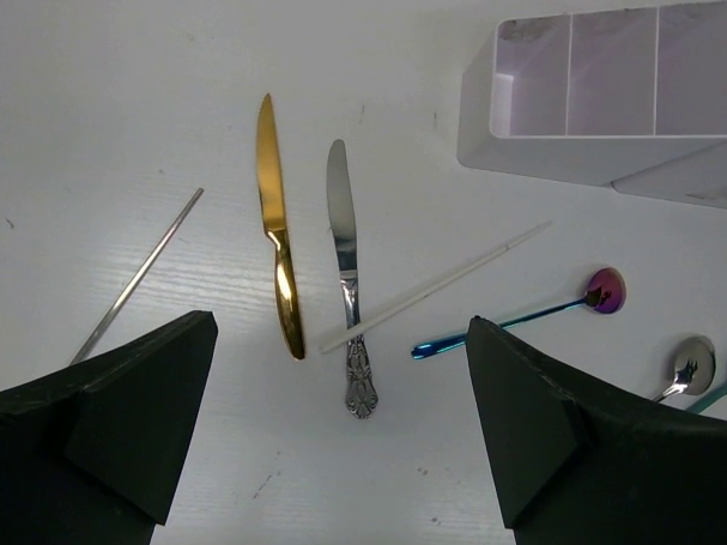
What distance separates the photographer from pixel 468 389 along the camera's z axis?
0.395 meters

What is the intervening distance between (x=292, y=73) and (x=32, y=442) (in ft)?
1.242

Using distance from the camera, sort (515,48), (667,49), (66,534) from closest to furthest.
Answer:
(66,534)
(667,49)
(515,48)

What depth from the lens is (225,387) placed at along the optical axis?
364 mm

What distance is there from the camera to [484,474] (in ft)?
1.285

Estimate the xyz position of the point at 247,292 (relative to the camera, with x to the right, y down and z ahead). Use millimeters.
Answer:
(-92, 16, 372)

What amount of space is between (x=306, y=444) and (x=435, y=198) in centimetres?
22.9

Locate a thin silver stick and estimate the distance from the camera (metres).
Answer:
(138, 276), 0.359 metres

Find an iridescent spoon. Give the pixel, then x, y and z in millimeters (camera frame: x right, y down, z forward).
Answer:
(537, 316), at (150, 38, 408)

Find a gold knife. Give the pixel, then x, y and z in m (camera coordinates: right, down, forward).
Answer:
(279,256), at (-0.067, -0.012, 0.376)

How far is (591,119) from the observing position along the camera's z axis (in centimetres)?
33.4

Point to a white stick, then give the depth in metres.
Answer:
(435, 286), 0.396 metres

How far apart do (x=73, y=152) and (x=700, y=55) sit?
1.495ft

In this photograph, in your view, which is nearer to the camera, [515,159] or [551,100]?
[551,100]

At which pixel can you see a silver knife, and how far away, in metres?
(345, 250), 0.388 metres

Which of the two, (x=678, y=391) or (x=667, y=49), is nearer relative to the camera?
(x=667, y=49)

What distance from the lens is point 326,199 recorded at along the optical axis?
1.275ft

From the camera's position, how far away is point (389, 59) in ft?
1.338

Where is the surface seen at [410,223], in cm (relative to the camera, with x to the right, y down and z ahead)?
(3.9, -4.1, 39.9)

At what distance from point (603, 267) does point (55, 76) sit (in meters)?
0.486

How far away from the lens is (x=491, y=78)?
0.349 metres

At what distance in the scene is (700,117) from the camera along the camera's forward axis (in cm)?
31.1
